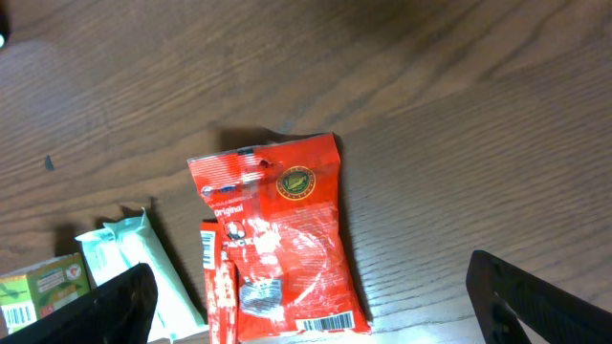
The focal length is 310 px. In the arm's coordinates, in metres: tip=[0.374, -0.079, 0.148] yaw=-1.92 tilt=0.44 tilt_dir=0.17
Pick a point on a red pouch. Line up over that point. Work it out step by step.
Red pouch: pixel (266, 185)
Spot straight below the gripper: (349, 205)
Offset right in the picture: about -0.058 m
Offset up in the picture: about 0.017 m
Picture right, in the arm's axes = (cos(yaw), sin(yaw)) = (cos(-1.92), sin(-1.92)) = (-0.342, -0.940)
Picture up, in the arm's axes = (-sin(yaw), cos(yaw)) = (0.940, -0.342)
Move = offset right * picture right + offset up * picture up = -0.058 * (-0.342, -0.940) + 0.017 * (0.940, -0.342) = (0.036, 0.049) m
Goal = tip + move = (0.374, -0.079) + (0.036, 0.049) = (0.410, -0.030) m
Length of the move = sqrt(0.036^2 + 0.049^2) = 0.061 m
Lined up before the move (within 0.02 m)? 0.061 >= 0.02, so no
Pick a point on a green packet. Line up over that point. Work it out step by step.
Green packet: pixel (39, 288)
Spot straight below the gripper: (349, 205)
Offset right in the picture: about -0.267 m
Offset up in the picture: about -0.080 m
Picture right, in the arm's axes = (cos(yaw), sin(yaw)) = (cos(-1.92), sin(-1.92)) = (-0.342, -0.940)
Picture up, in the arm's axes = (-sin(yaw), cos(yaw)) = (0.940, -0.342)
Move = offset right * picture right + offset up * picture up = -0.267 * (-0.342, -0.940) + (-0.080) * (0.940, -0.342) = (0.016, 0.278) m
Goal = tip + move = (0.374, -0.079) + (0.016, 0.278) = (0.390, 0.199) m
Length of the move = sqrt(0.016^2 + 0.278^2) = 0.278 m
Lined up before the move (within 0.02 m)? 0.278 >= 0.02, so no
